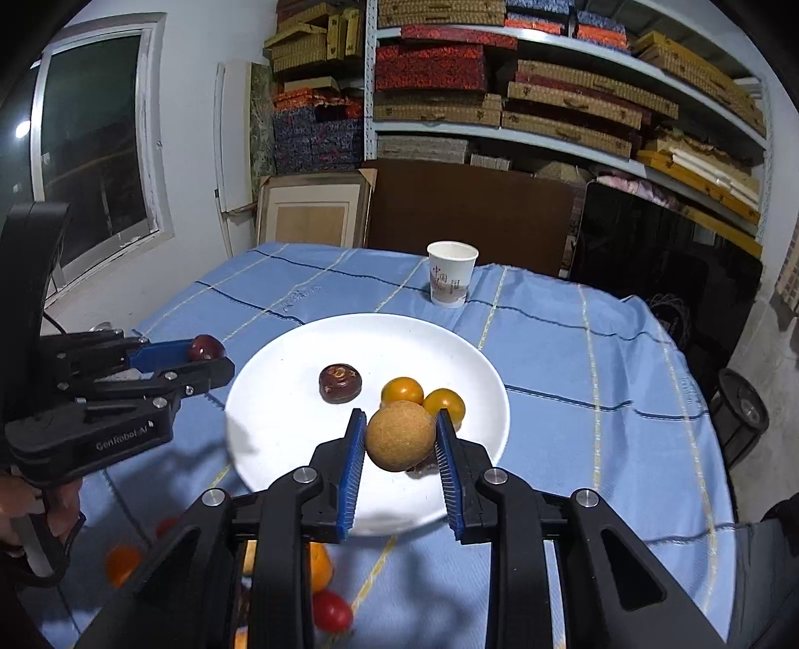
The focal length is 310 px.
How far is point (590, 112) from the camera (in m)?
0.730
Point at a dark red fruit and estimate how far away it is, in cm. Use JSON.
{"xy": [206, 348], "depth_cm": 16.1}
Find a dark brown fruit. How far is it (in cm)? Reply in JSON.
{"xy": [339, 382], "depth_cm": 28.8}
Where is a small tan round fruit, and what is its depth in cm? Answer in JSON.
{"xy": [400, 433], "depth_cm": 10.9}
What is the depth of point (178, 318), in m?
0.412
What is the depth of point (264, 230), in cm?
141.6
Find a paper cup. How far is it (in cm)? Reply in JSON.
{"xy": [450, 257], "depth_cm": 40.3}
